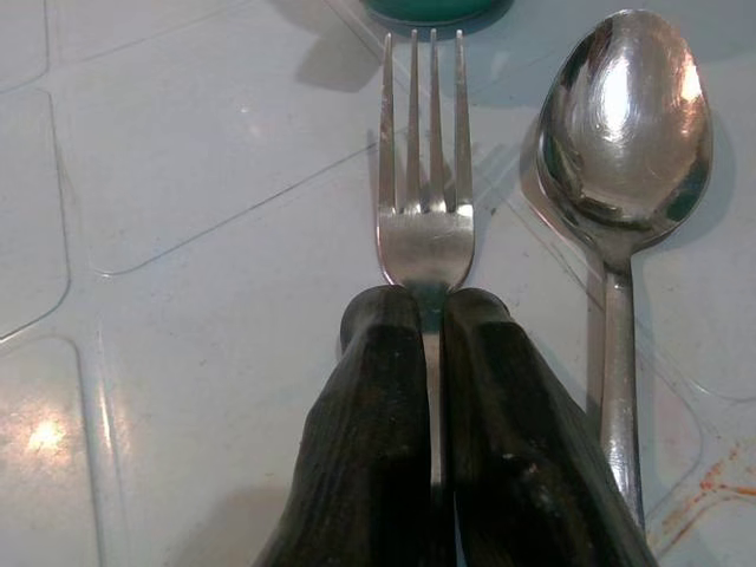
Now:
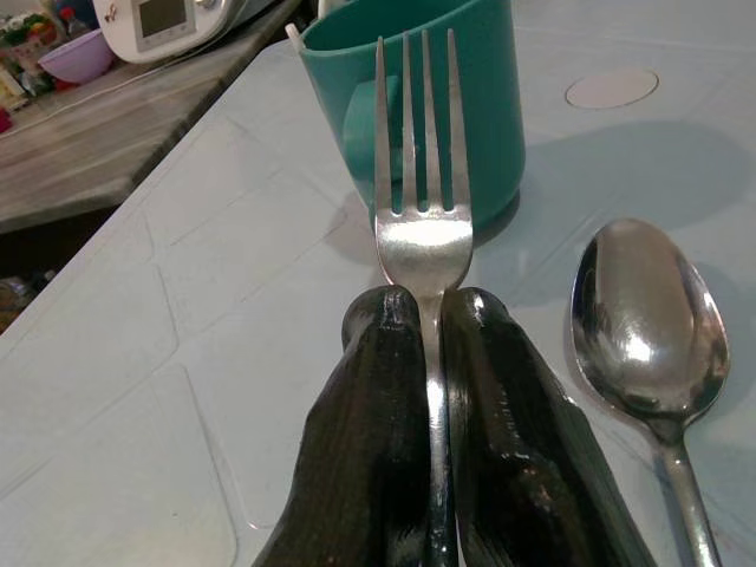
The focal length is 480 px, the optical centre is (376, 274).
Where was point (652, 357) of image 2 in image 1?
[627, 163]
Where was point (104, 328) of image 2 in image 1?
out of view
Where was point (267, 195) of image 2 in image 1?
out of view
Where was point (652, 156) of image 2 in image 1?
out of view
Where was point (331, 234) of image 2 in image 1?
out of view
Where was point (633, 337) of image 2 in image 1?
[612, 138]
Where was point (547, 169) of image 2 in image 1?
out of view
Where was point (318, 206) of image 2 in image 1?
out of view
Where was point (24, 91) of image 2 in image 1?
out of view
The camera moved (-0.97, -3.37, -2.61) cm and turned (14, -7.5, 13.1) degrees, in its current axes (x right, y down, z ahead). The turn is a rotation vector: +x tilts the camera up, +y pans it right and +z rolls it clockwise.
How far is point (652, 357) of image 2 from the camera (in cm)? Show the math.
In image 1: (627, 163)
Lens distortion: small
Without the rotation = (627, 163) rotated by (-14, 7.5, -13.1) degrees = (680, 215)
Parallax in y = 215 - 357 = -142 px
Pixels from centre = 215 - 274 = -59 px
Depth = (focal length × move down - pixels from centre × move ahead) / parallax = (480 × (-3.37) - (-59) × (-2.61)) / (-142) = (-1617.6 - 153.99) / (-142) = -1771.59 / (-142) = 12.5 cm
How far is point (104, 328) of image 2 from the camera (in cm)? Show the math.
In image 1: out of view, so can't triangulate
Depth by eye ≈ 25.5 cm
